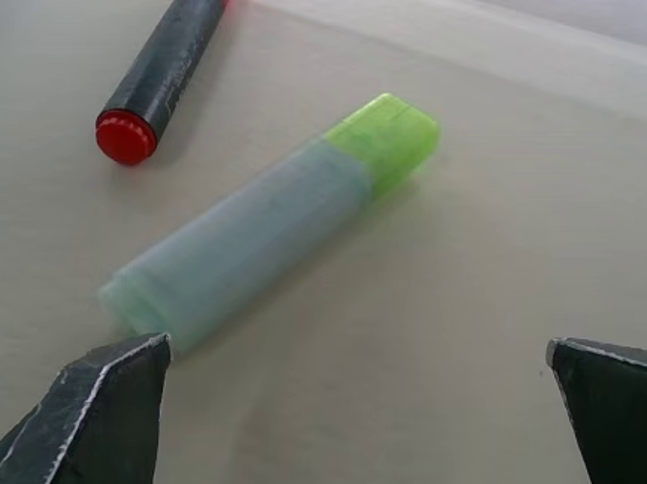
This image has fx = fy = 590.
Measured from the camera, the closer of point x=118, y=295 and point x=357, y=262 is point x=118, y=295.
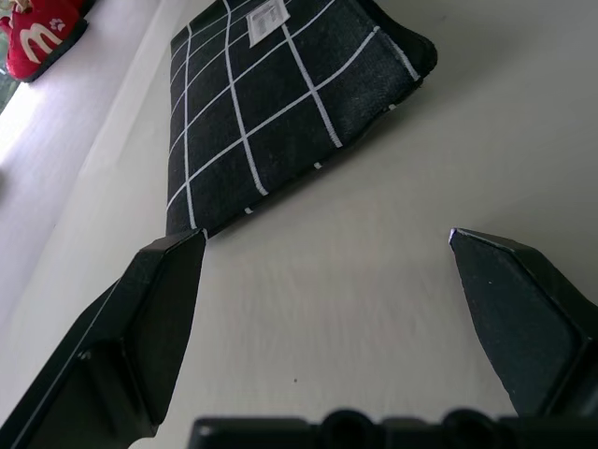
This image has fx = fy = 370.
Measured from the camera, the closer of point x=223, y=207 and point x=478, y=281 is point x=478, y=281.
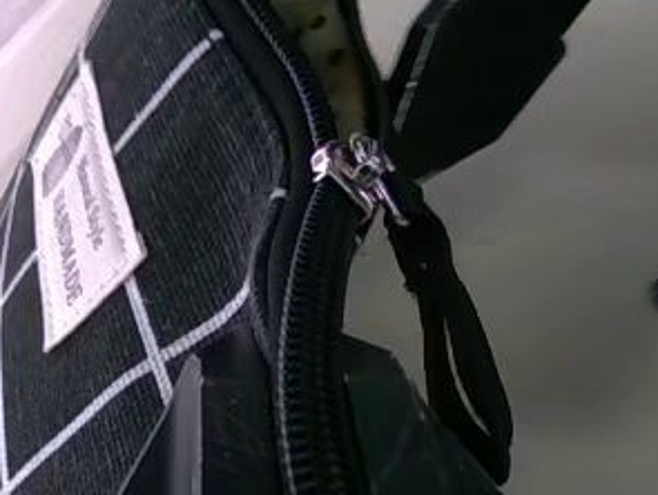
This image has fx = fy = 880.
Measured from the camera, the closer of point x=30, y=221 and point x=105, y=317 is point x=105, y=317.
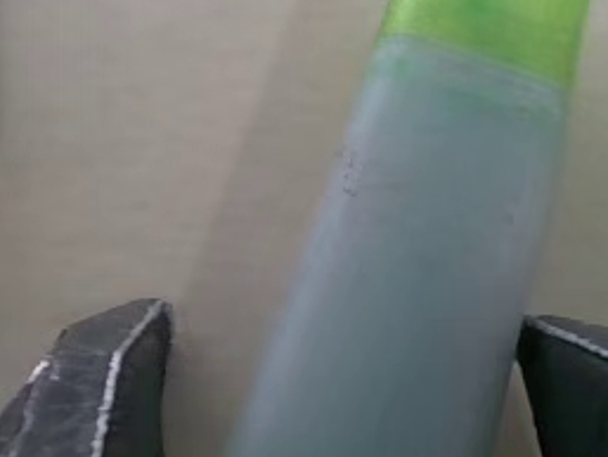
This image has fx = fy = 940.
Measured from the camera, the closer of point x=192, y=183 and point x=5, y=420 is point x=5, y=420.
